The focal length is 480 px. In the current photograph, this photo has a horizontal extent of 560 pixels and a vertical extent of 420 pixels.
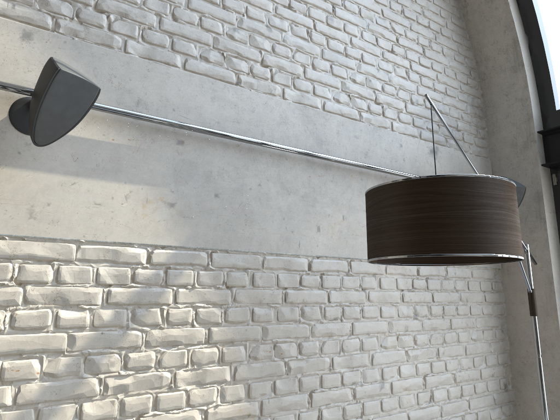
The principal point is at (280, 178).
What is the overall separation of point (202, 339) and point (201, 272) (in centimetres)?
27

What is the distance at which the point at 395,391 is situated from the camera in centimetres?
254

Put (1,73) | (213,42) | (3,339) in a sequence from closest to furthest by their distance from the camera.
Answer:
(3,339) < (1,73) < (213,42)

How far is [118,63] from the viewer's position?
198 cm

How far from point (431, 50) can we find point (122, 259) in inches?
100.0

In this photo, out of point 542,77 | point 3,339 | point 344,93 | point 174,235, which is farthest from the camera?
point 542,77

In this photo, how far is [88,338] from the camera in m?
1.72

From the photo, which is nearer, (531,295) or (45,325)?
(45,325)

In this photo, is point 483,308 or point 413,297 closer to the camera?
point 413,297

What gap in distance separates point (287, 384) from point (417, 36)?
2369mm

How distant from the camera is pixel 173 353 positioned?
1.89 metres

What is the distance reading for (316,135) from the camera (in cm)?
255

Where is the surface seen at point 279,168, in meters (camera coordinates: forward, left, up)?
(2.37, 0.00, 0.05)

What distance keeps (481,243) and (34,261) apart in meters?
1.51

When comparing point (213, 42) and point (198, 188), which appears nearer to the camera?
point (198, 188)

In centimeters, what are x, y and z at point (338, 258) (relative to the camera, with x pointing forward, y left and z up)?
(249, -30, -41)

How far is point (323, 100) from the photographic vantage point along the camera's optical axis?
2646mm

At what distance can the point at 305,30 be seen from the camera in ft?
8.70

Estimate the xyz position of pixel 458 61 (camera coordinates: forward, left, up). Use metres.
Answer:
(3.54, -1.30, 0.85)

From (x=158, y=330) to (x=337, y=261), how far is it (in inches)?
38.8

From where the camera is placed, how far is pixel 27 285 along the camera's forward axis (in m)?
1.64

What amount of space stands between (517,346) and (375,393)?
1.31m

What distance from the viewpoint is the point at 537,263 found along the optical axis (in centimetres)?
317
